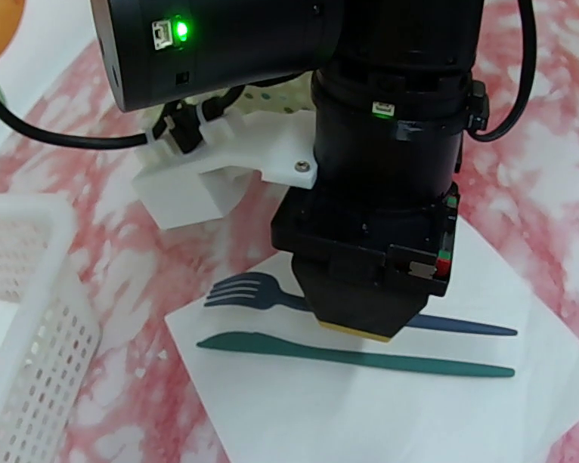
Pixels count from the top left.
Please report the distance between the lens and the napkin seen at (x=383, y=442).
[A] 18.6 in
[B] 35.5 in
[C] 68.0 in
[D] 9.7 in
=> [D] 9.7 in
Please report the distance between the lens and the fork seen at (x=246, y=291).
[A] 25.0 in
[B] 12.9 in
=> [B] 12.9 in
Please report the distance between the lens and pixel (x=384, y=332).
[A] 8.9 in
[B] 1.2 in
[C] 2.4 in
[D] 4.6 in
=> [A] 8.9 in
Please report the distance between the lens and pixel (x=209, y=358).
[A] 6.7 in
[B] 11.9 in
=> [B] 11.9 in
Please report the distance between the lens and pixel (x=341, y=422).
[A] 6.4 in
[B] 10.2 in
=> [B] 10.2 in
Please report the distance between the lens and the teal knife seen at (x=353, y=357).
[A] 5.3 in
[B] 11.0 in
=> [B] 11.0 in
